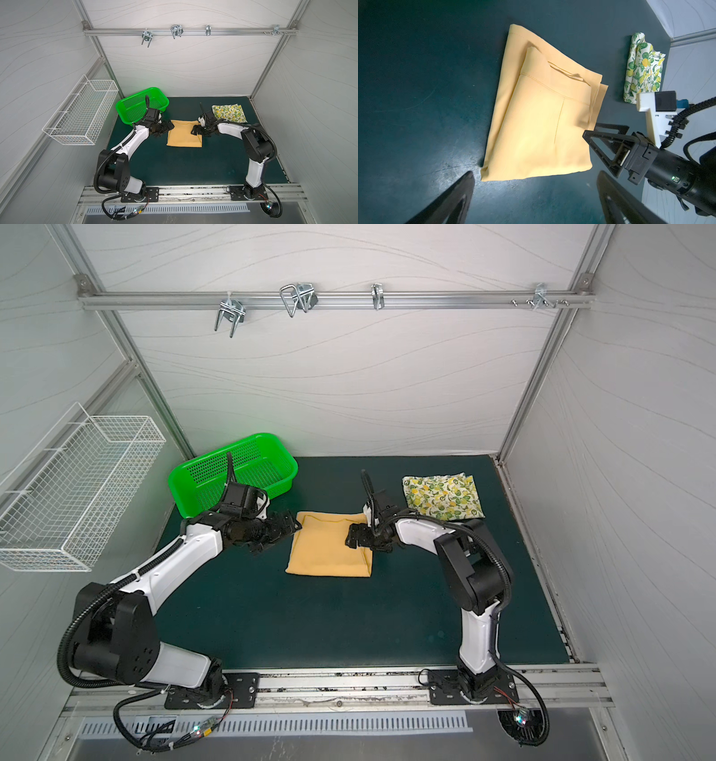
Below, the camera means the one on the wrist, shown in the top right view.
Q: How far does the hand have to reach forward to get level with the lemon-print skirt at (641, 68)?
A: 0.289 m
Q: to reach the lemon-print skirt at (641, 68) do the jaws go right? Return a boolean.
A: true
